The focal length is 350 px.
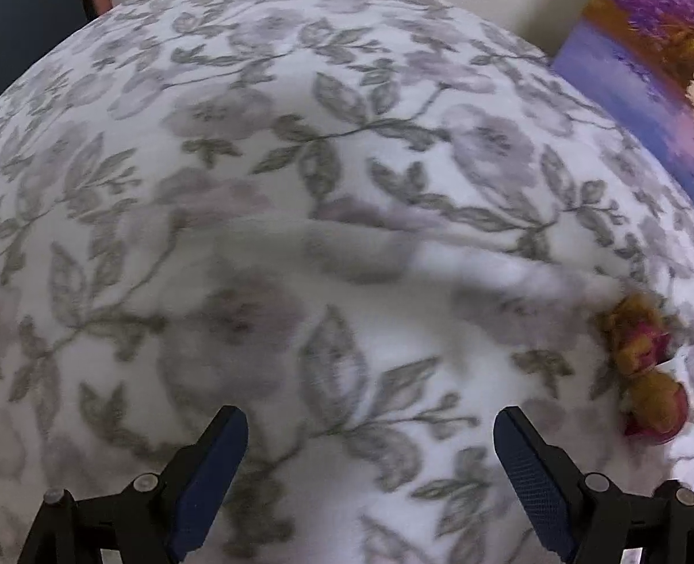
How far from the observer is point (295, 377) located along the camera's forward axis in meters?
0.137

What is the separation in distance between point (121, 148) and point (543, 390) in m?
0.274

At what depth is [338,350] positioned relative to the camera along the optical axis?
5.59 inches

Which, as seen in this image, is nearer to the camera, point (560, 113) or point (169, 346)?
point (169, 346)

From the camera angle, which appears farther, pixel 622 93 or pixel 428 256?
pixel 622 93

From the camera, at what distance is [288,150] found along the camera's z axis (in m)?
0.180

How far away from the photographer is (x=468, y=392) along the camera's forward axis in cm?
13.9

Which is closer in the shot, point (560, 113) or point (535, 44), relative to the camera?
point (560, 113)

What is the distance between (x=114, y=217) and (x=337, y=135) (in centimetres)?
12.8

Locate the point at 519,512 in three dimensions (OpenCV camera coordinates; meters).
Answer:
(0.076, 0.101, 0.118)

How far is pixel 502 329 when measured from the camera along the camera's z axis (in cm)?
15.0

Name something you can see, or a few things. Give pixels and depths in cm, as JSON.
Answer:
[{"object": "blanket", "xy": [255, 208], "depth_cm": 16.4}]

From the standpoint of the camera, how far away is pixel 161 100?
0.646 feet

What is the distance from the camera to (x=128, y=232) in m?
0.152

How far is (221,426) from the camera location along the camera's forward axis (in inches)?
3.70

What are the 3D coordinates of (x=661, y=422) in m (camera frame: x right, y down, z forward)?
(0.145, 0.061, 0.104)

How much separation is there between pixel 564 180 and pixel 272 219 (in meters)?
0.180

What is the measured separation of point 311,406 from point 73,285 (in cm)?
13.9
